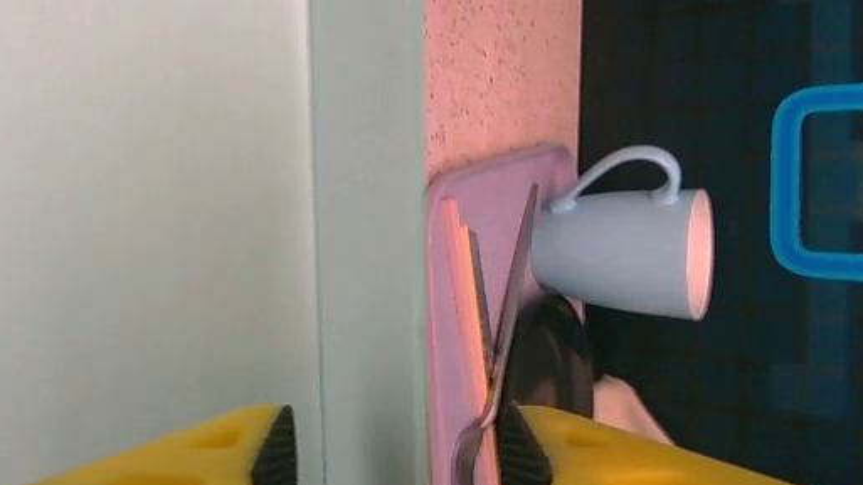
> Should the TCP slide left or right to align with the mug at pixel column 633, row 253?
right
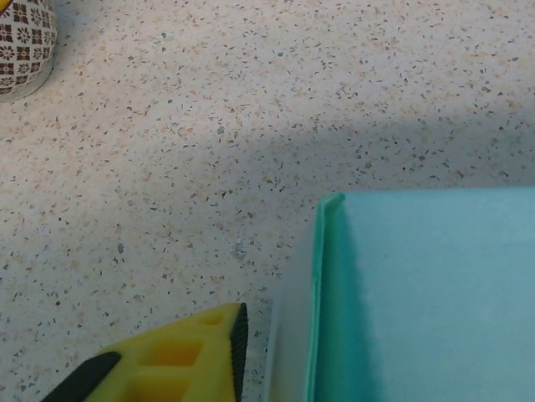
> Should the TCP slide left or right to align with the yellow patterned bowl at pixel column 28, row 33?
left
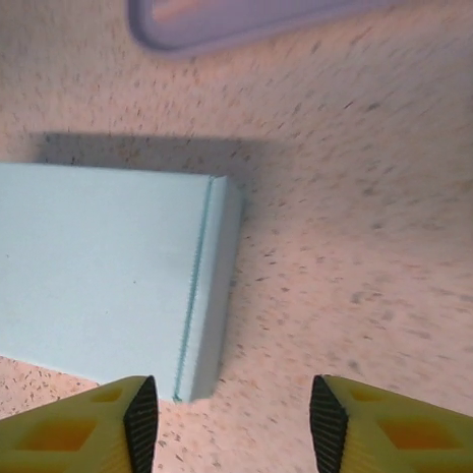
> Should the TCP slide left or right to align with the pale blue paper box at pixel column 92, row 272?
left
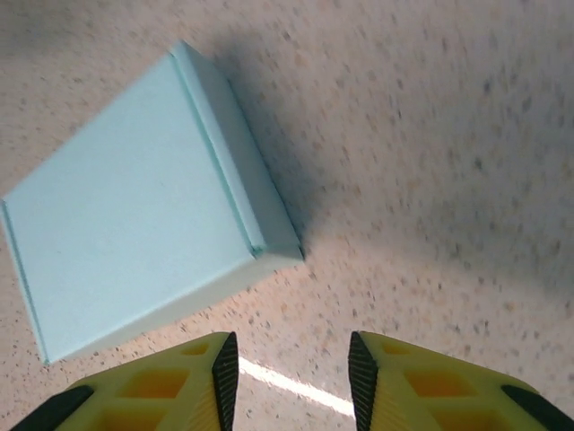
> Should the TCP slide left or right to align with the pale blue paper box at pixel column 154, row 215?
left
